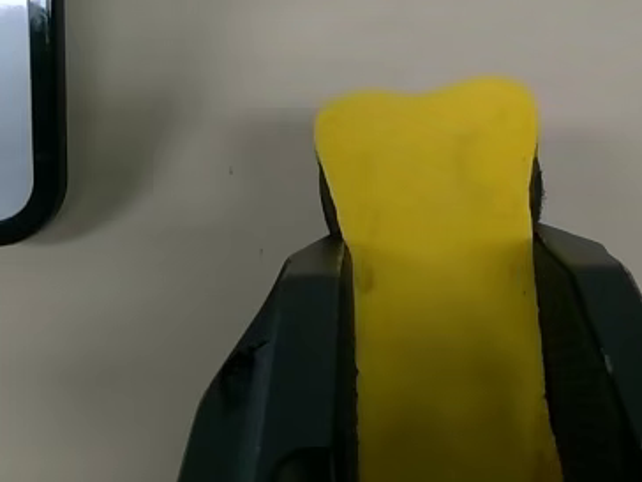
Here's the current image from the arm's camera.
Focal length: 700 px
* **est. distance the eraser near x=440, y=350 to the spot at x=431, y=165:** 0.027m.
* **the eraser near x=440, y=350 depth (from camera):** 0.087m.
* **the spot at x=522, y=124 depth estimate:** 0.101m.
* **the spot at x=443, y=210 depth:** 0.095m.
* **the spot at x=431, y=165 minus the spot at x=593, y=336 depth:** 0.028m.
